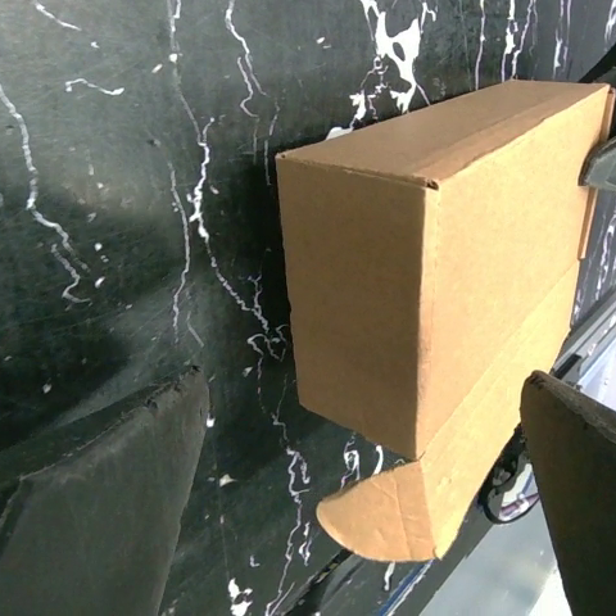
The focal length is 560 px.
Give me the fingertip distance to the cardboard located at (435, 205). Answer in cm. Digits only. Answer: 4.9
